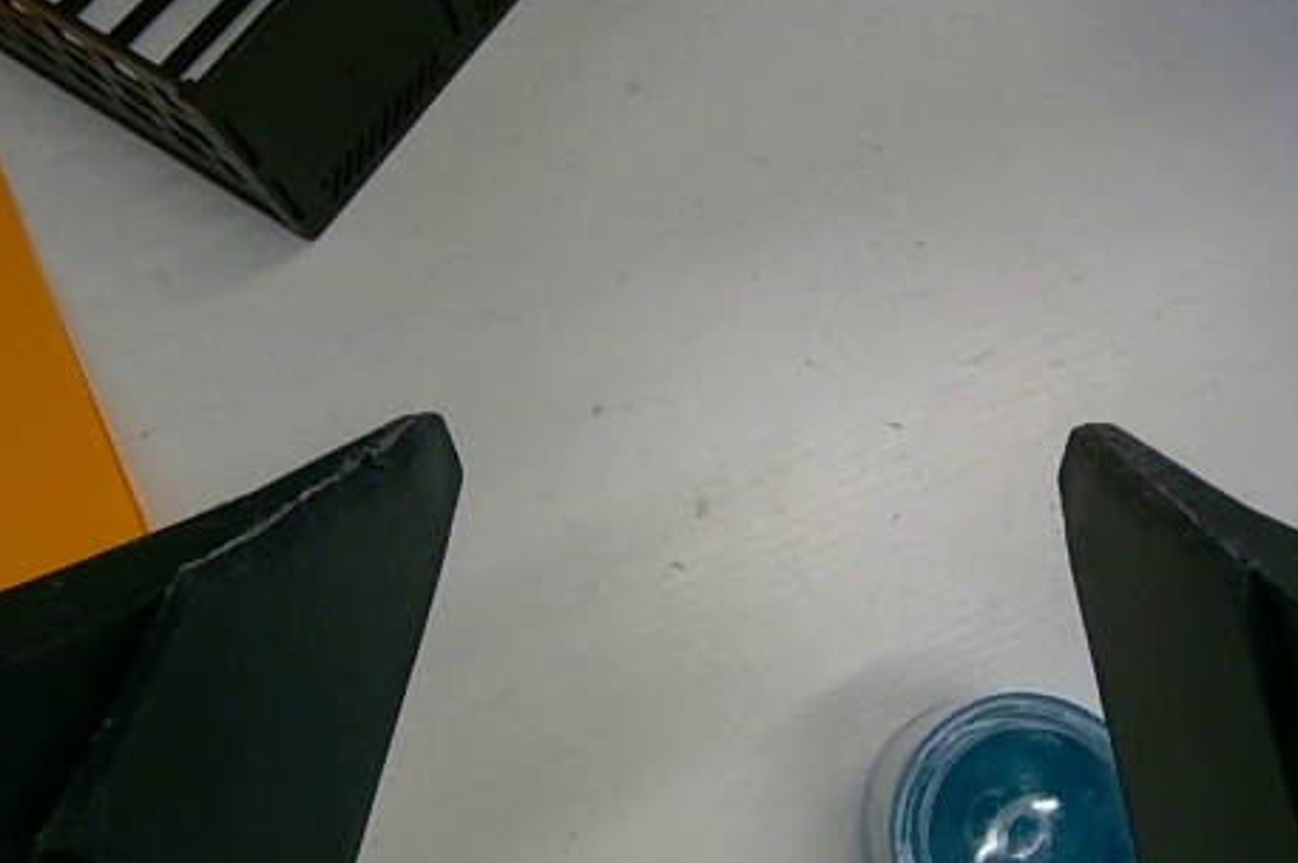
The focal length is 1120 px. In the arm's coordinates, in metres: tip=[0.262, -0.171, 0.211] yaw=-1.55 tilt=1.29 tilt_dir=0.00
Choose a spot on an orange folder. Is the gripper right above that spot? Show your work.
Orange folder: pixel (15, 481)
Where the gripper would land: (728, 640)
Offset right in the image ≈ -0.215 m
Offset up in the image ≈ 0.040 m
Image right, in the arm's axes = (cos(yaw), sin(yaw)) = (cos(-1.55), sin(-1.55)) = (0.021, -1.000)
Image up, in the arm's axes = (-sin(yaw), cos(yaw)) = (1.000, 0.021)
Move = offset right × image right + offset up × image up = -0.215 × (0.021, -1.000) + 0.040 × (1.000, 0.021) = (0.035, 0.216) m
Target = tip + move = (0.262, -0.171) + (0.035, 0.216) = (0.297, 0.045) m
Distance to move = √(0.035² + 0.216²) = 0.219 m
Lined up (within 0.02 m)? 0.219 ≥ 0.02, so no
